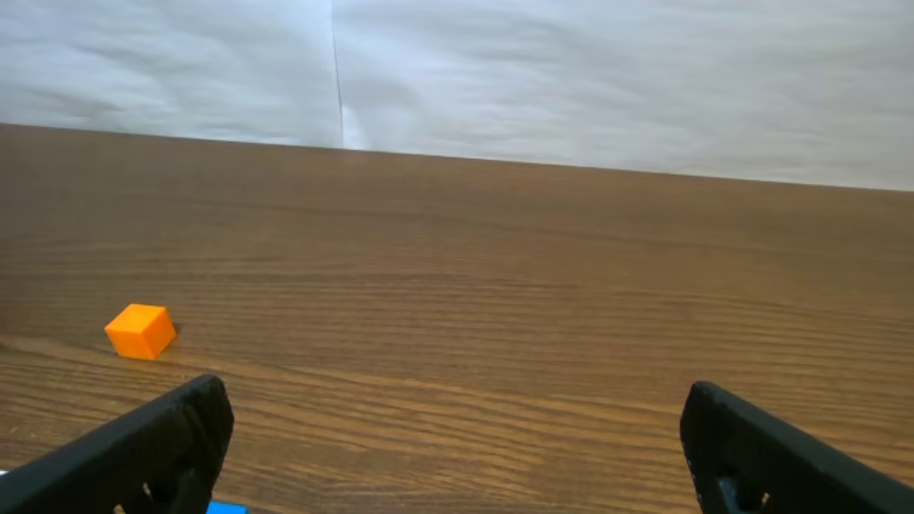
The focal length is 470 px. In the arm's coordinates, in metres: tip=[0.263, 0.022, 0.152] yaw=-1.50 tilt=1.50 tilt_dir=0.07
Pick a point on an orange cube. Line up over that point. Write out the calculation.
Orange cube: at (139, 333)
Going straight down, the gripper lands: below the picture
Offset right in the picture: about -0.210 m
Offset up in the picture: about 0.163 m
Picture right, in the arm's axes = (cos(yaw), sin(yaw)) = (cos(-1.50), sin(-1.50)) = (0.071, -0.997)
Picture up, in the arm's axes = (-sin(yaw), cos(yaw)) = (0.997, 0.071)
Move = offset right * picture right + offset up * picture up = -0.210 * (0.071, -0.997) + 0.163 * (0.997, 0.071) = (0.148, 0.221) m
Goal = tip + move = (0.263, 0.022) + (0.148, 0.221) = (0.411, 0.243) m
Distance to move = sqrt(0.148^2 + 0.221^2) = 0.266 m
Already lined up (within 0.02 m)? 0.266 >= 0.02, so no
